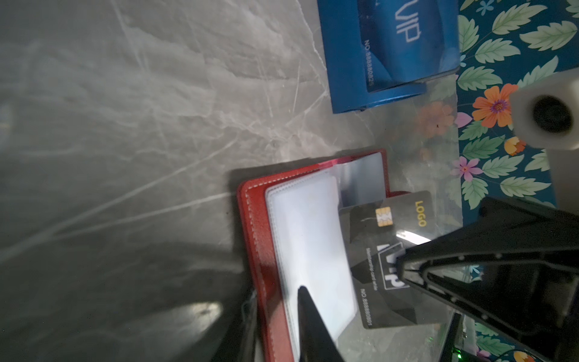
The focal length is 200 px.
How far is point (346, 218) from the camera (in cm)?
13.5
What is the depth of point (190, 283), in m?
0.08
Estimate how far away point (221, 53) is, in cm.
8.9
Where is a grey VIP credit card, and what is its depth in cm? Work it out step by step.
Position in the image: (384, 227)
Opposite edges: (384, 200), (403, 325)
Span in pixels = √((403 − 384)² + (325 − 200)²) = 126 px
Physical span ≈ 7.8 cm
Distance from the camera = focal length × physical span / span in pixels = 200 × 7.8 / 126 = 12.4 cm
